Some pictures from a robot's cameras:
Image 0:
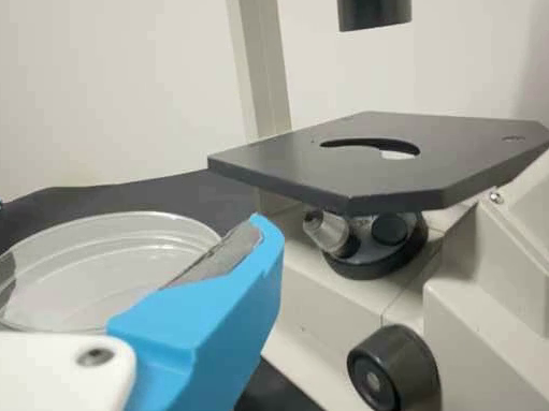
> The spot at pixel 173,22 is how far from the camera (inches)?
39.3
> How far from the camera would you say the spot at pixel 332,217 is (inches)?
12.4
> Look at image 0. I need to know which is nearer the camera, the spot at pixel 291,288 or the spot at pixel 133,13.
spot at pixel 291,288
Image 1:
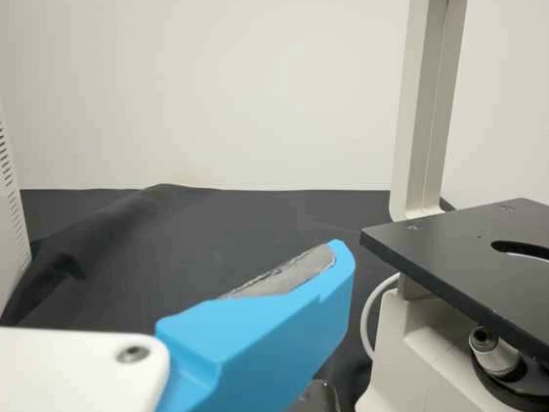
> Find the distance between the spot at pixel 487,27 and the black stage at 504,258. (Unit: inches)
30.7
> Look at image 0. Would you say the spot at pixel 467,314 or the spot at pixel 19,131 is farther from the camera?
spot at pixel 19,131
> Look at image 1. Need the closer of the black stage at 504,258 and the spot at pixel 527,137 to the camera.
black stage at 504,258
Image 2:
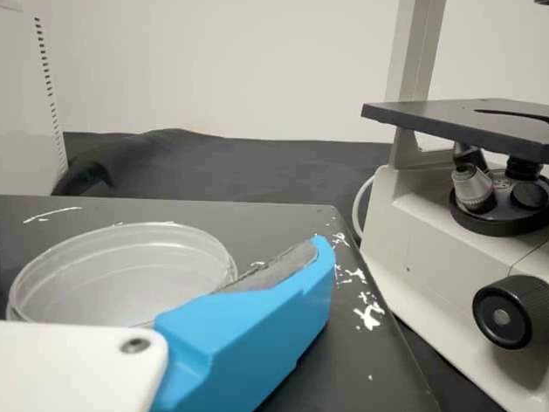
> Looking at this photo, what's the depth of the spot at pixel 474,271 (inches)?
11.7
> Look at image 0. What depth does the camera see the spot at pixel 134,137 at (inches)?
42.5
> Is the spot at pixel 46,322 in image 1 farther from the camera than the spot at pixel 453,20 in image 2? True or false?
false
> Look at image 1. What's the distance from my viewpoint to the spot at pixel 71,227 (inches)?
29.6
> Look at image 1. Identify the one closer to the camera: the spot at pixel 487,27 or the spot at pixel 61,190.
spot at pixel 487,27
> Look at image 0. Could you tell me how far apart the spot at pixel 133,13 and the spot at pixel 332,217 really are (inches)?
33.8
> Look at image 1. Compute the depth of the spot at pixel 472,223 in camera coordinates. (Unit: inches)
13.2
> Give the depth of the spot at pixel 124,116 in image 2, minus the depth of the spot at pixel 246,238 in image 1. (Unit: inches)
9.5
